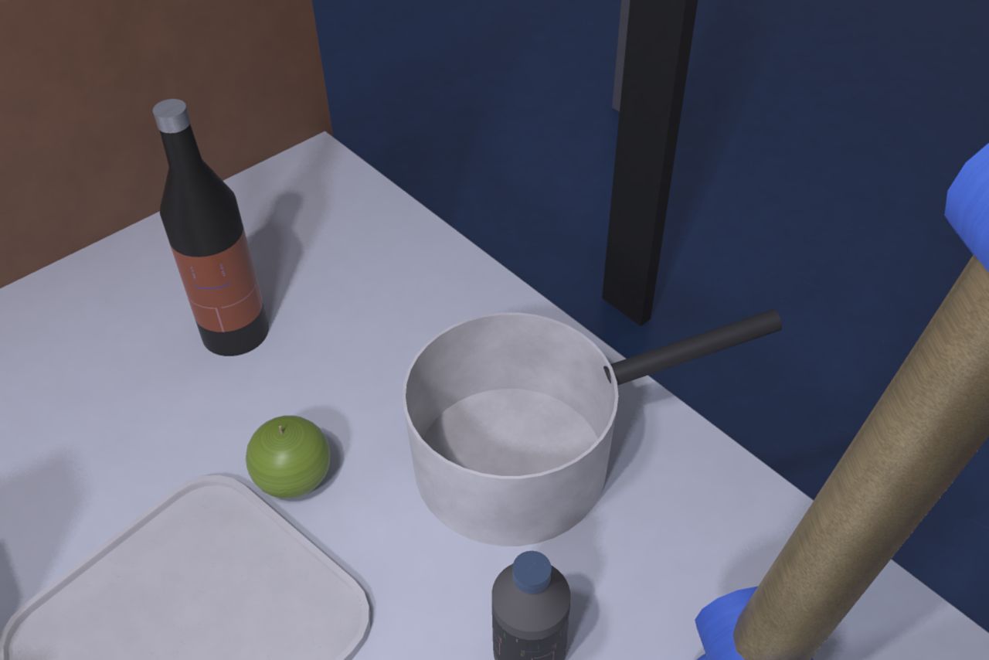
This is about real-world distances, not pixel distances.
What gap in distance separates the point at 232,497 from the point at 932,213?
2208 mm

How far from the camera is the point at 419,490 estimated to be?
96.9cm

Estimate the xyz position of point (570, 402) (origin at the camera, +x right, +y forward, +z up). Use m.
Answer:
(0.080, 1.041, -0.076)

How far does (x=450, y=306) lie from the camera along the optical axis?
115.6 cm

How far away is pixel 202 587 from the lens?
90.7 centimetres

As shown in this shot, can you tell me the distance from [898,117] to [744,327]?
2.27m

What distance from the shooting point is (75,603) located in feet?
2.94

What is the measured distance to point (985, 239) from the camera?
0.45m

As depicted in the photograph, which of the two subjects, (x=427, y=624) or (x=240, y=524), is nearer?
(x=427, y=624)

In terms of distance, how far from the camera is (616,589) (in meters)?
0.90

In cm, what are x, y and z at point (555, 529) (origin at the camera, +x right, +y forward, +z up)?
(5.7, 93.1, -18.8)

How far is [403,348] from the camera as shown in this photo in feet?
3.65

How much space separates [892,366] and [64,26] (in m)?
1.85

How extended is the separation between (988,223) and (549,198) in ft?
7.35

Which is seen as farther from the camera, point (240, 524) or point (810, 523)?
point (240, 524)

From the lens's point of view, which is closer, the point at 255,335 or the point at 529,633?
the point at 529,633

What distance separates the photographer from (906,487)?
21.43 inches
